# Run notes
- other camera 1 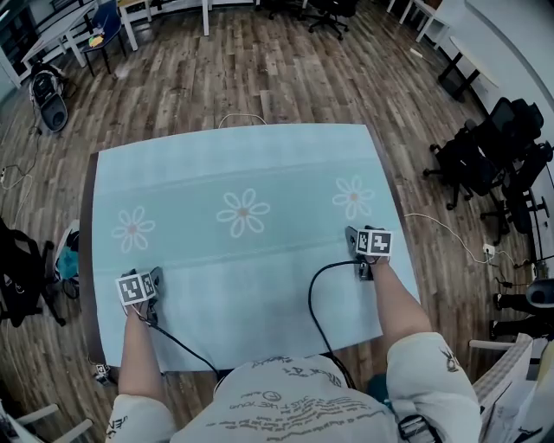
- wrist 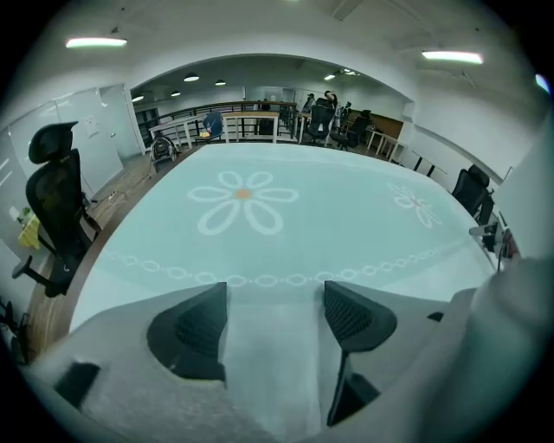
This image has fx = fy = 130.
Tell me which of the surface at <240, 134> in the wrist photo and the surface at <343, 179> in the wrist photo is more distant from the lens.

Probably the surface at <240, 134> in the wrist photo.

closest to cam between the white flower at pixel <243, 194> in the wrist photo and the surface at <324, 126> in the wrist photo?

The white flower at pixel <243, 194> in the wrist photo is in front.

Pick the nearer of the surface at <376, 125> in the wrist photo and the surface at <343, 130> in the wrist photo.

Closer: the surface at <343, 130> in the wrist photo

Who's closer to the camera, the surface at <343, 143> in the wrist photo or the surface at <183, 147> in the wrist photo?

It looks like the surface at <343, 143> in the wrist photo is nearer.

